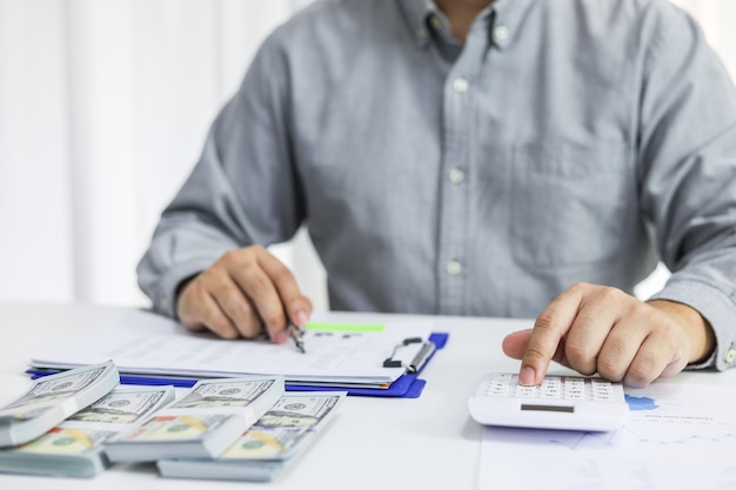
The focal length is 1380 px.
Please compute the straight-line distance between the white calculator seen at (549, 403) and the clipboard metal clip seen at (416, 357). [inches] Round it. Tell me briefly.
Answer: 7 inches
What's the z-distance of the white calculator seen at (549, 403) from the camera? [inches] Round it. Tell me briefly.
Answer: Looks like 35 inches.
Q: distance between the blue clipboard seen at (396, 389) and the hundred dollar bill seen at (263, 441)? [inches] Round it. Tell me briefly.
Answer: Roughly 6 inches in a straight line.
